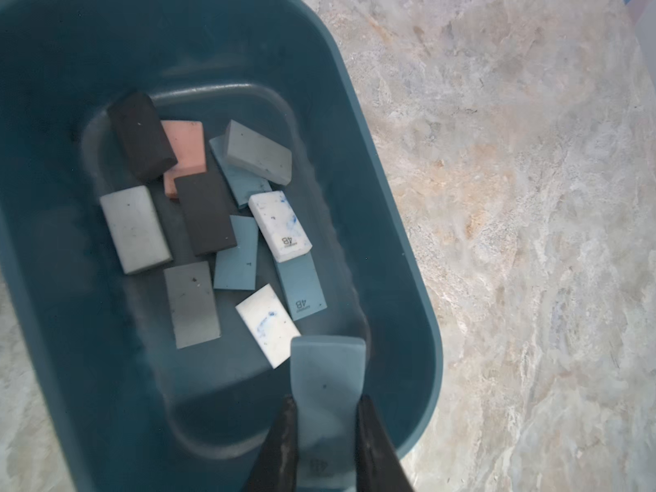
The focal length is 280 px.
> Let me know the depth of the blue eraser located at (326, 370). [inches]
about 3.5 inches
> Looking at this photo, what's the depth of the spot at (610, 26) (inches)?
about 14.3 inches
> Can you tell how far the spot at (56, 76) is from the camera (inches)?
about 5.4 inches
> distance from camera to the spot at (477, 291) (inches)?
about 9.6 inches
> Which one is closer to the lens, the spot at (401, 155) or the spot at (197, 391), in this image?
the spot at (197, 391)
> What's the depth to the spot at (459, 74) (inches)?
about 10.7 inches
